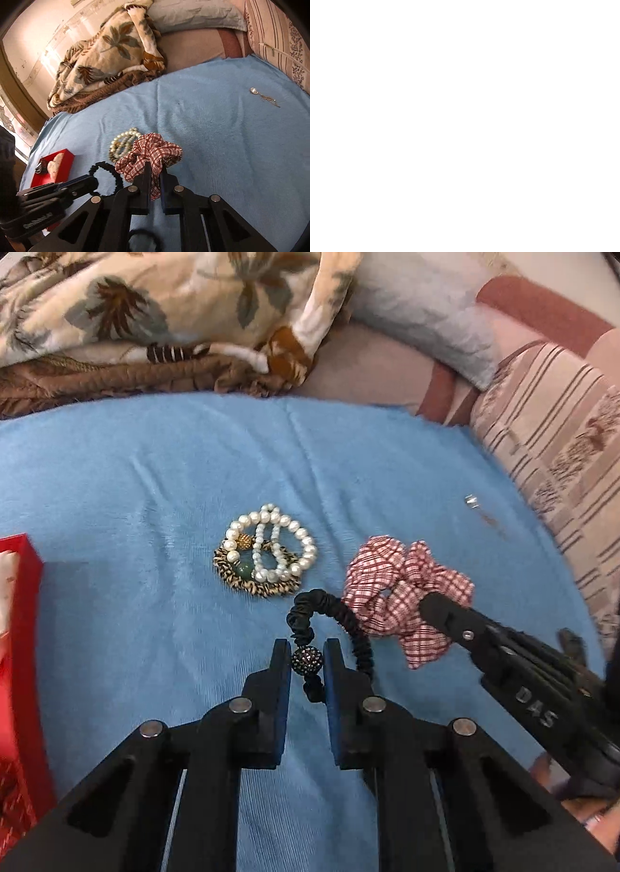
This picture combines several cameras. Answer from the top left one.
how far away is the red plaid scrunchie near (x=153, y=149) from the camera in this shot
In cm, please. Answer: Estimated at 12.3 cm.
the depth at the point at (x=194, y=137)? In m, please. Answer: Roughly 0.187 m.
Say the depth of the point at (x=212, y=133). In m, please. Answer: Depth: 0.178 m.
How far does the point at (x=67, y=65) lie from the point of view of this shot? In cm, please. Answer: It's about 47.9 cm away.
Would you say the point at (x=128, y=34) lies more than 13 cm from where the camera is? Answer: yes
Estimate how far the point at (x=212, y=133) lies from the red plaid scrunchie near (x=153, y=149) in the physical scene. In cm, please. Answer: 11.2 cm
